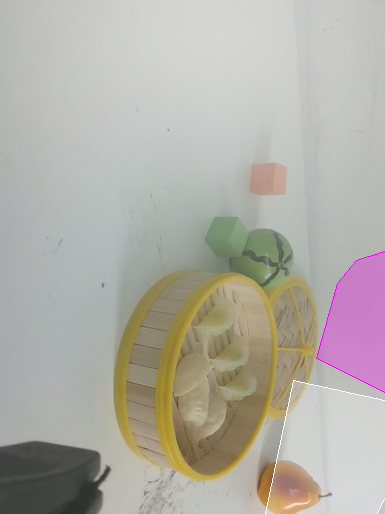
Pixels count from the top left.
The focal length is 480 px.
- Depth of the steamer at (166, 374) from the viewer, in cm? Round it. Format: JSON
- {"estimate_cm": 42}
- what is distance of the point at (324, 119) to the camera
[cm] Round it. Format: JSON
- {"estimate_cm": 75}
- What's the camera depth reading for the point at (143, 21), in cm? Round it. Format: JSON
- {"estimate_cm": 47}
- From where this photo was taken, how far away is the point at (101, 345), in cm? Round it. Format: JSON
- {"estimate_cm": 44}
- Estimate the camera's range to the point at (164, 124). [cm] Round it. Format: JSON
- {"estimate_cm": 50}
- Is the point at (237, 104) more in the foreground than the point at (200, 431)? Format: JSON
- {"estimate": false}
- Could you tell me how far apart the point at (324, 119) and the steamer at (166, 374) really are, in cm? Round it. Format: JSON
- {"estimate_cm": 50}
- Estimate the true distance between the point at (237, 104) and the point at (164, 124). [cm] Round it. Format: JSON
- {"estimate_cm": 15}
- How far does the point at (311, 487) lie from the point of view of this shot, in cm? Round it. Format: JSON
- {"estimate_cm": 67}
